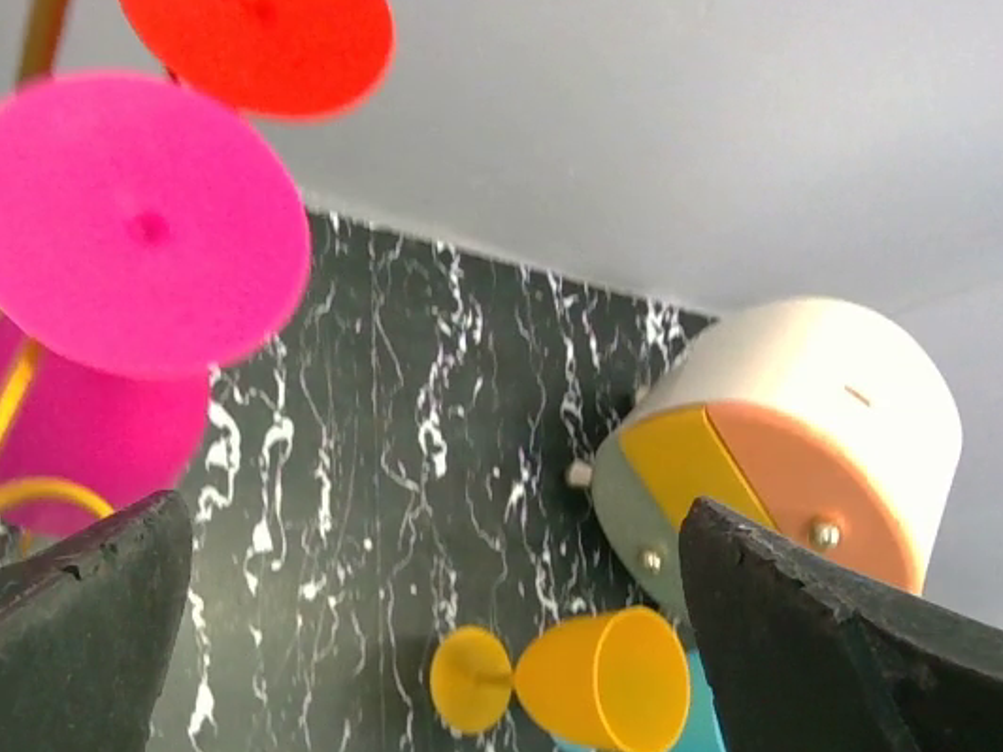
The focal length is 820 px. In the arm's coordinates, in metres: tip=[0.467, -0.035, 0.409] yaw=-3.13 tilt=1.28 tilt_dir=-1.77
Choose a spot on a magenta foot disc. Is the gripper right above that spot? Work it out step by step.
Magenta foot disc: at (129, 223)
Spot straight below the gripper: (29, 624)
Offset right in the picture ~ -0.049 m (measured in the arm's xy plane; from this camera angle, the point appears right of the landing spot)
Offset up in the picture ~ 0.065 m
Picture right, in the arm's axes = (cos(yaw), sin(yaw)) = (cos(-3.13), sin(-3.13)) = (-1.000, -0.012)
Picture up, in the arm's axes = (-sin(yaw), cos(yaw)) = (0.012, -1.000)
Move = offset right * picture right + offset up * picture up = -0.049 * (-1.000, -0.012) + 0.065 * (0.012, -1.000) = (0.050, -0.064) m
Goal = tip + move = (0.467, -0.035) + (0.050, -0.064) = (0.517, -0.099) m
Length of the move = sqrt(0.050**2 + (-0.064)**2) = 0.081 m
Lined up (within 0.02 m)? 0.081 >= 0.02, so no
